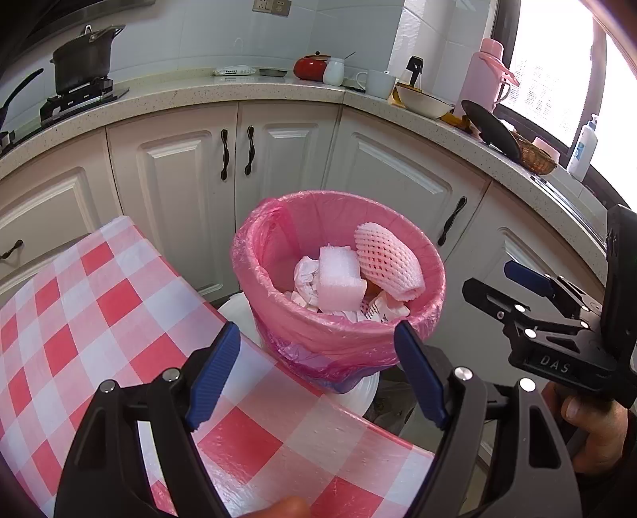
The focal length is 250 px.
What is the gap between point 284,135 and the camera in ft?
1.89

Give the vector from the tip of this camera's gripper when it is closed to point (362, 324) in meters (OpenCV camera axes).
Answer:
(0.037, 0.017, 0.065)

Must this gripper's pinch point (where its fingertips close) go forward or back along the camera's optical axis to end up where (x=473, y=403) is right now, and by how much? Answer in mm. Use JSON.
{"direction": "back", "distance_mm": 75}

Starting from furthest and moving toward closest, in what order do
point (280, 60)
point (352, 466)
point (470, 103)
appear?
point (280, 60) → point (470, 103) → point (352, 466)

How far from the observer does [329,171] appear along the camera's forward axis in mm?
732

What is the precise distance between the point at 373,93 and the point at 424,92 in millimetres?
419

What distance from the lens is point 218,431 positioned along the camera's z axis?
168mm

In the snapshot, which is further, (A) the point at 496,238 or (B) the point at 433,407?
(A) the point at 496,238

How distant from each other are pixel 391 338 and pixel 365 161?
1.763 ft

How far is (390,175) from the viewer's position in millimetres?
564

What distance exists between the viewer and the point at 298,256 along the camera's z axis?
0.41 m

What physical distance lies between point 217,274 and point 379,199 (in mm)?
554

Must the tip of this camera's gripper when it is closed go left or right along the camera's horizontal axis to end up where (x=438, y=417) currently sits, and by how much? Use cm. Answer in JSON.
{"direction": "right", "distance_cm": 4.0}

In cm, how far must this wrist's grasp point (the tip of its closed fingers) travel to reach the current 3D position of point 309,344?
9.6

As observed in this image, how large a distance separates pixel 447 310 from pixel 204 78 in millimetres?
1034

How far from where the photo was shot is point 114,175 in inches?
14.18

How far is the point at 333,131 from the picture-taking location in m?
0.64

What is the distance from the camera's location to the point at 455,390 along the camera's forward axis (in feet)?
0.22

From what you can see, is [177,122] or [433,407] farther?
[177,122]

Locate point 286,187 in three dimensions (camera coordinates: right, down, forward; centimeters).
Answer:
(-9.2, -22.1, 70.0)

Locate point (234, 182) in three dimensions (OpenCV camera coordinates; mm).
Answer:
(-211, -203, 581)

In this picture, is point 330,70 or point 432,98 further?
point 330,70

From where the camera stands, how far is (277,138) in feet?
1.86

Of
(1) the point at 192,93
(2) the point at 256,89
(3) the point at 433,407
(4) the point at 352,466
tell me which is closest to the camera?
(3) the point at 433,407

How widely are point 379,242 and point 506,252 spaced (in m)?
0.30

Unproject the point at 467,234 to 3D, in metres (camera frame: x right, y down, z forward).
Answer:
(0.320, -0.058, 0.452)

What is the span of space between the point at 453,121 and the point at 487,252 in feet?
1.44
